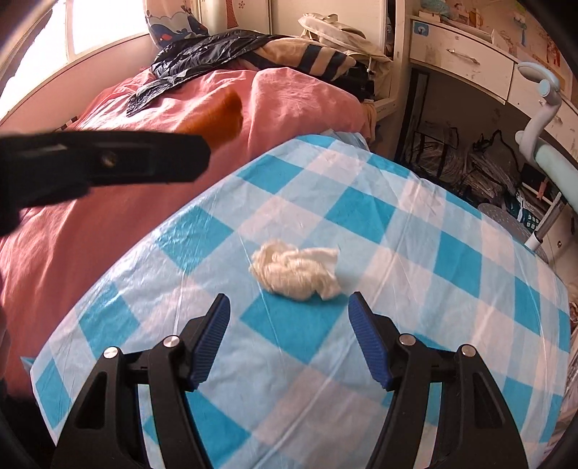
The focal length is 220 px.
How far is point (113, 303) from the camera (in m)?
0.139
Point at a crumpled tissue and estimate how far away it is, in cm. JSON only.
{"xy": [296, 271], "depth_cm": 14.9}
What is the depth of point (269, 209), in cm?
20.3
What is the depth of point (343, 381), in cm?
11.2
